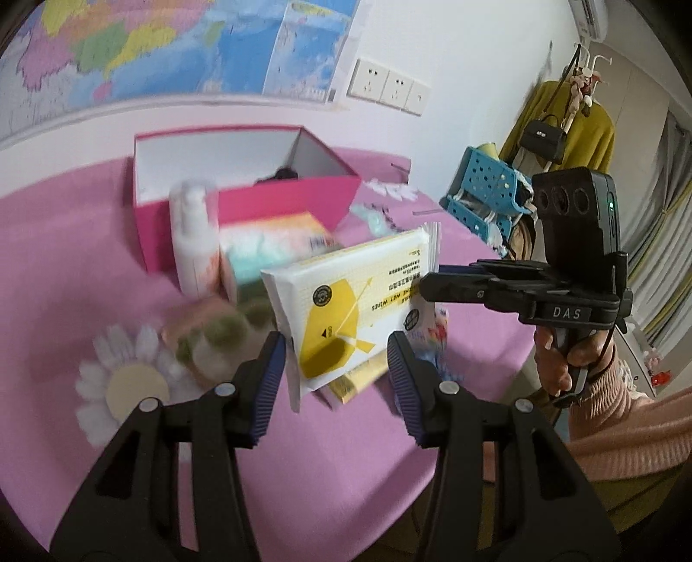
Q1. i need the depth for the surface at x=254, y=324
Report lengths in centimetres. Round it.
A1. ~17 cm

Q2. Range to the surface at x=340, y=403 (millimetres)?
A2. ~201 mm

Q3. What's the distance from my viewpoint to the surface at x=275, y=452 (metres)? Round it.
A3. ~0.17 m

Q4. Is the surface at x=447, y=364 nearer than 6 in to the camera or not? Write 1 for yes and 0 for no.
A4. 0

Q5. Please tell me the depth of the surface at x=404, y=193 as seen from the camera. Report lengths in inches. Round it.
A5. ~24 in

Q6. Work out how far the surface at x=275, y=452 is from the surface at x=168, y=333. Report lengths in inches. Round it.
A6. ~6 in

